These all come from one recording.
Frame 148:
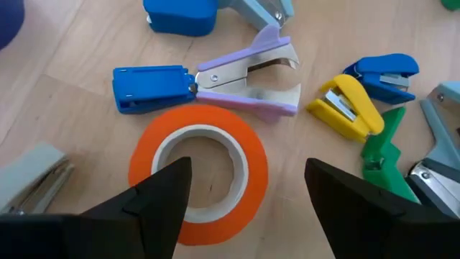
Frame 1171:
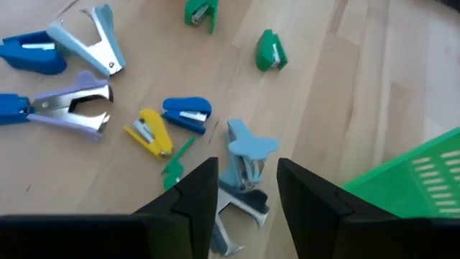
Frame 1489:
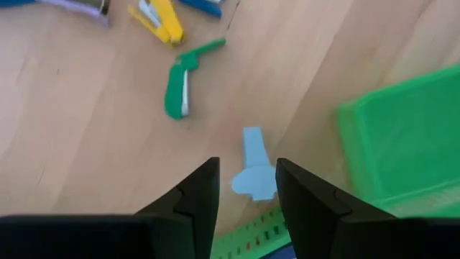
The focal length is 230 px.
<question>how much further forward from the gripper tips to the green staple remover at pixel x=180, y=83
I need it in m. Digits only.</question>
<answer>0.068</answer>
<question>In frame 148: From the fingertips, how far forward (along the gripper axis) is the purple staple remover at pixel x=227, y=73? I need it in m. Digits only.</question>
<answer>0.032</answer>
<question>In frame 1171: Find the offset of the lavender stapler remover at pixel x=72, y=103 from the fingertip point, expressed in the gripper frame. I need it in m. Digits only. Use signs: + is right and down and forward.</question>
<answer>(-0.127, -0.014, +0.071)</answer>
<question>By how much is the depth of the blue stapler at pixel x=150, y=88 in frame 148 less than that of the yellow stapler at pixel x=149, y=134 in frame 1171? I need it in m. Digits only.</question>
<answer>0.066</answer>
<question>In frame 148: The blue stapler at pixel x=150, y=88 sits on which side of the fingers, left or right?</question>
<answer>left</answer>
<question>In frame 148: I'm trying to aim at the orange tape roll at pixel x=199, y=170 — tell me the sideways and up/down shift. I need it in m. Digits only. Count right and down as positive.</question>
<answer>(-0.027, +0.010)</answer>
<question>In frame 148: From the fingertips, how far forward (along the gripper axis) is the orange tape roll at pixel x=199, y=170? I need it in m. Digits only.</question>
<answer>0.015</answer>
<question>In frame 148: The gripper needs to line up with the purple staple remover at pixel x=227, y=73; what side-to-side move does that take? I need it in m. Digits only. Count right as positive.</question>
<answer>-0.012</answer>
